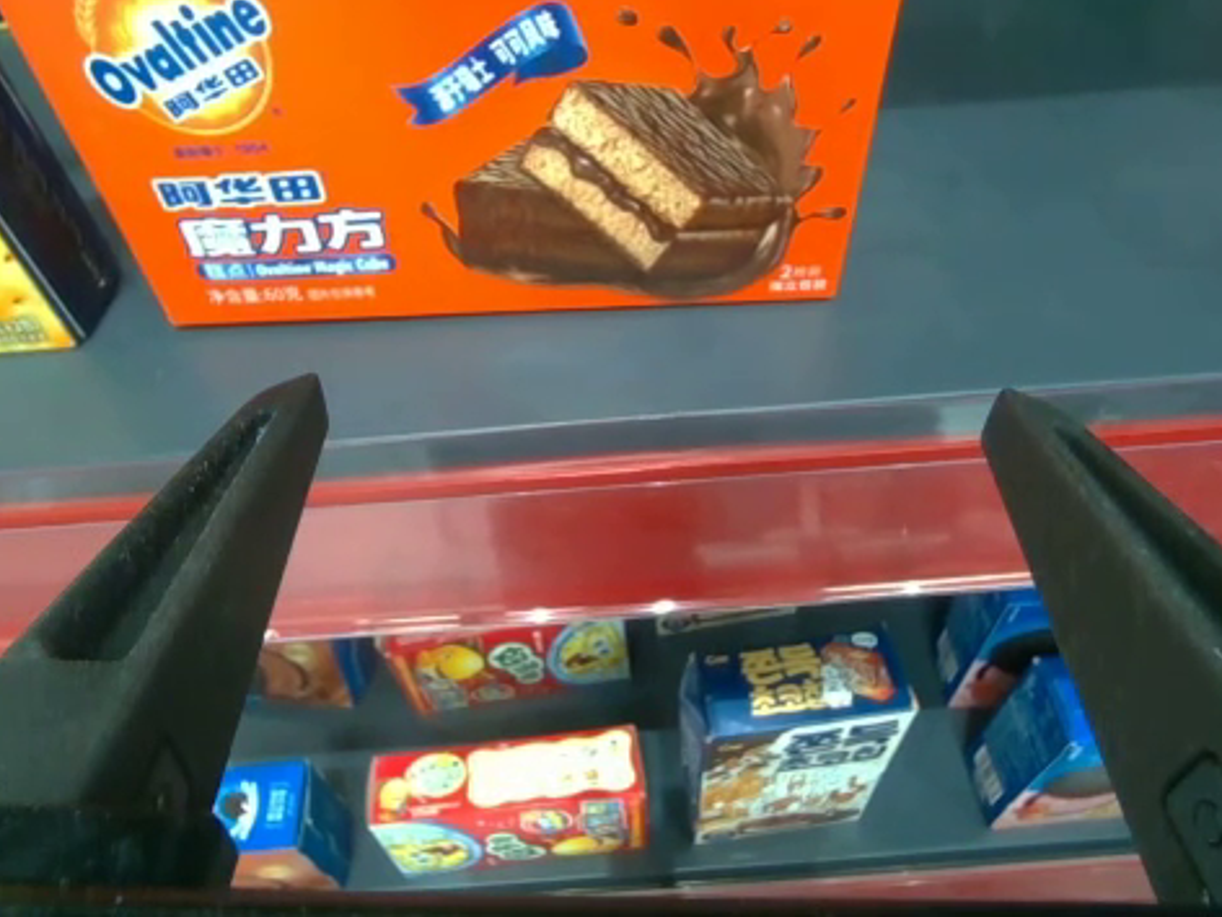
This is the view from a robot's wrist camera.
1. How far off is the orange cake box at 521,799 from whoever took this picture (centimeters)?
Looks like 42.3 cm.
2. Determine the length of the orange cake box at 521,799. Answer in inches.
Roughly 5.5 in at its longest.
